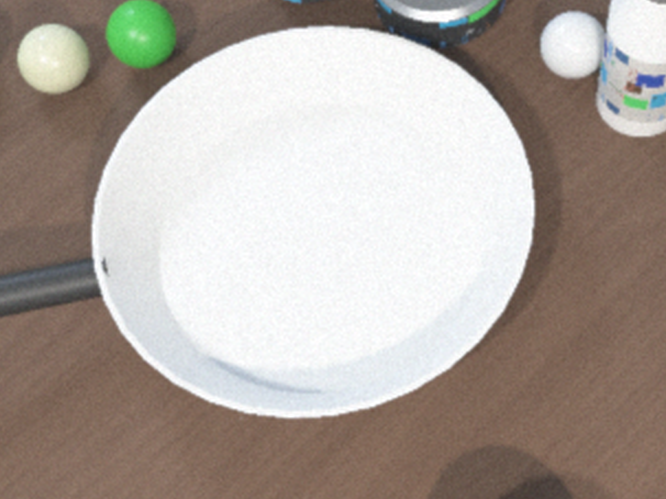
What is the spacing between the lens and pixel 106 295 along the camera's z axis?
0.620 m

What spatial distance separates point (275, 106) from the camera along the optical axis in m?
0.709

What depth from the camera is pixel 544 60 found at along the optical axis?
0.694 m

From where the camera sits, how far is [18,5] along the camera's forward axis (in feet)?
2.549

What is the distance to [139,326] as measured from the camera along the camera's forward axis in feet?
2.038

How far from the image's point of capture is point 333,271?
2.157 feet

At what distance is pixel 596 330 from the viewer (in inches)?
24.73

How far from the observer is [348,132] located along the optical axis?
69.8 cm

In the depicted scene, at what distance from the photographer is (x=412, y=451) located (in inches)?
24.02
